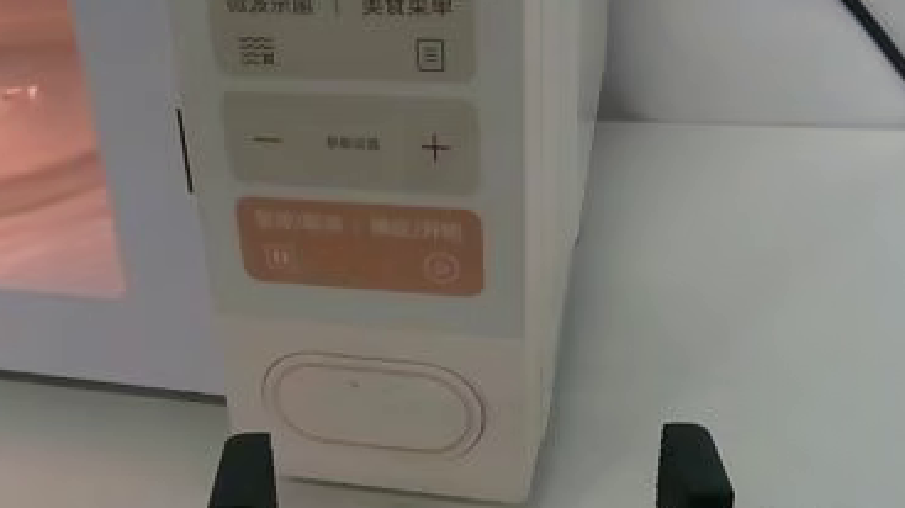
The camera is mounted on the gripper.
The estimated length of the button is six centimetres.
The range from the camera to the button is twenty-five centimetres.
